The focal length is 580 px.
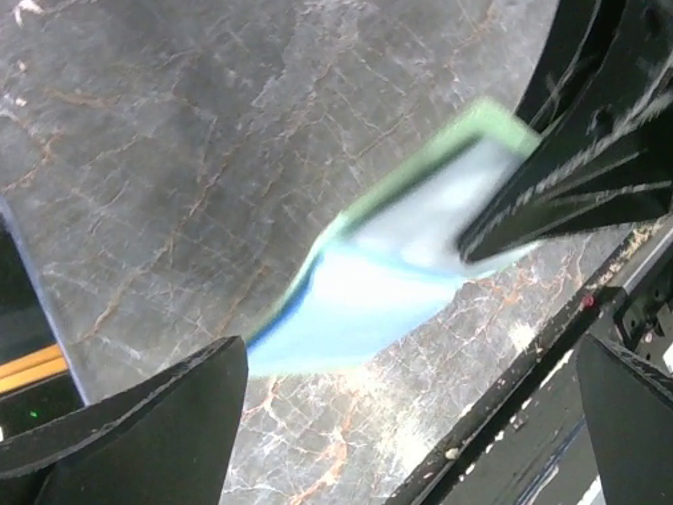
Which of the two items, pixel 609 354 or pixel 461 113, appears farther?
pixel 461 113

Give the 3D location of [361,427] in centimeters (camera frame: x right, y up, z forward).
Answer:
(1.7, -11.0, 35.9)

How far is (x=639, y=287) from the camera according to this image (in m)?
0.467

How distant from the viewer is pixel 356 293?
0.707 feet

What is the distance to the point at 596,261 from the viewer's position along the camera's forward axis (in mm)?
448

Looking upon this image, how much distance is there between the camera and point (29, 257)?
282 mm

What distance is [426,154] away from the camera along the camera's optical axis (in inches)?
6.85

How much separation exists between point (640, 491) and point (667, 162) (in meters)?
0.119

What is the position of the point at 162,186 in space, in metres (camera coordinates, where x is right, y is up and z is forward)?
(-0.085, 0.032, 0.305)

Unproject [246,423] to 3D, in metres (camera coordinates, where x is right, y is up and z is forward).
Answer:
(-0.049, -0.096, 0.328)

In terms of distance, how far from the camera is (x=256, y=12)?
1.057 ft

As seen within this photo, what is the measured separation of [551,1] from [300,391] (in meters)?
0.330

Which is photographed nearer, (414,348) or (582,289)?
(414,348)

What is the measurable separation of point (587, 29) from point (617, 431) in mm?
113

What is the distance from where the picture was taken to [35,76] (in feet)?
0.922

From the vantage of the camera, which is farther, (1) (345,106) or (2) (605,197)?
(1) (345,106)

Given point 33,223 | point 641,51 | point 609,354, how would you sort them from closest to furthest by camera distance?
1. point 609,354
2. point 641,51
3. point 33,223

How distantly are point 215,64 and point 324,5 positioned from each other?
0.074 meters

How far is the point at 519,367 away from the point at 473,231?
24.4 cm

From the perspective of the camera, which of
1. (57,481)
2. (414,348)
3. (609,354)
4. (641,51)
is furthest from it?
(414,348)

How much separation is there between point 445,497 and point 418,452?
4.4cm

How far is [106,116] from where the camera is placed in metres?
0.293

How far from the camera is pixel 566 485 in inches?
17.24
